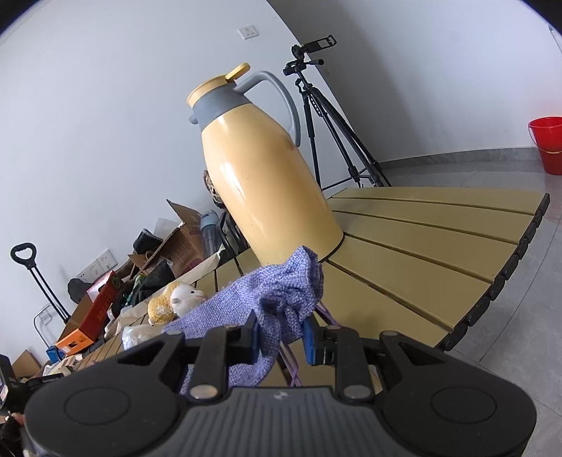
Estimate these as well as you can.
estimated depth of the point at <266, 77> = 30.5 centimeters
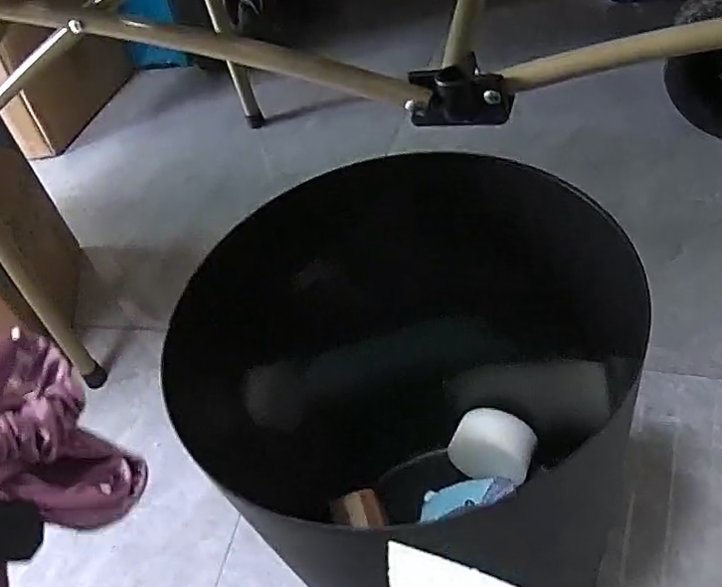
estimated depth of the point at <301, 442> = 47.0 centimeters
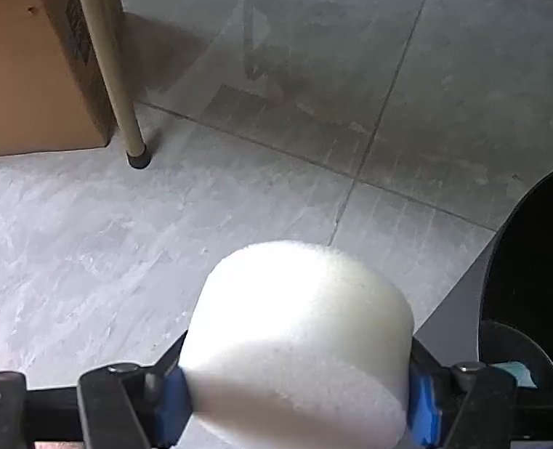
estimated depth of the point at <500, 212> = 54.9 centimeters
